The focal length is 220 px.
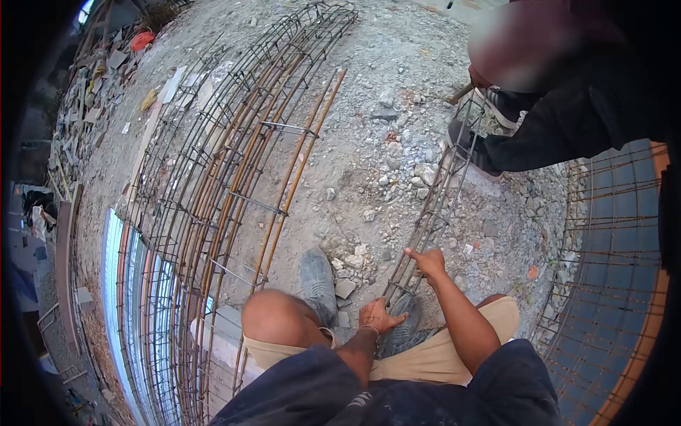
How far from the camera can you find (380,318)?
1.620ft

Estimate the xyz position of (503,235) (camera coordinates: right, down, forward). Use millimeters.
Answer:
(565, 56, 614)

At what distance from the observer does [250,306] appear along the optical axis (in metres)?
0.259

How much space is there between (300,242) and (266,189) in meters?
0.228

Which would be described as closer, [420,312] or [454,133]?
[454,133]

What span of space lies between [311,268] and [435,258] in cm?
35.0

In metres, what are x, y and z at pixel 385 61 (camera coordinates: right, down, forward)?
(0.179, -0.675, 0.737)

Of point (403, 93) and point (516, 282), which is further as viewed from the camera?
point (403, 93)

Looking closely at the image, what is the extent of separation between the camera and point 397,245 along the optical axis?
67.3 cm

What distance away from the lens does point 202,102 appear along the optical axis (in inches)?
30.55

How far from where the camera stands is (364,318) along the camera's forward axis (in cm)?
51.3

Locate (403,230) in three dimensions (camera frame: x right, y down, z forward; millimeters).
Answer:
(193, 33, 673)

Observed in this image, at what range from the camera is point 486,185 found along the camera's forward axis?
645mm

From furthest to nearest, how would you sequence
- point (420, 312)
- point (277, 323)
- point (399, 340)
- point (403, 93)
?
point (403, 93) → point (420, 312) → point (399, 340) → point (277, 323)

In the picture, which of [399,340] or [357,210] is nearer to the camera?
[399,340]

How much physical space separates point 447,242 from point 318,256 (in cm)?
41.4

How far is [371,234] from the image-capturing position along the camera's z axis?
0.684 metres

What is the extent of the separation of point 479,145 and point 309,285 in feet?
2.237

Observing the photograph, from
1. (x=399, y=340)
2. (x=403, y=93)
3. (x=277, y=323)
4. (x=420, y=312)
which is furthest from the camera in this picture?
(x=403, y=93)

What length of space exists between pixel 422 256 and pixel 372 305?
0.568 ft

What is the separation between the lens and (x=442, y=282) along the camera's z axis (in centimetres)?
40.8

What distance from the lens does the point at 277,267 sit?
0.703 m

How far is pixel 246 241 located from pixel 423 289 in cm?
62.1
